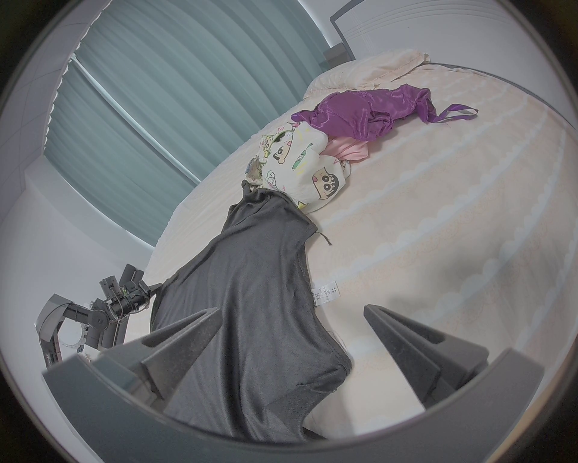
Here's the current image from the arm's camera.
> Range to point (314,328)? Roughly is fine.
148 mm
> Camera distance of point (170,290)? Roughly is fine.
394 mm
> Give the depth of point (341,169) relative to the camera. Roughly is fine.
222 mm
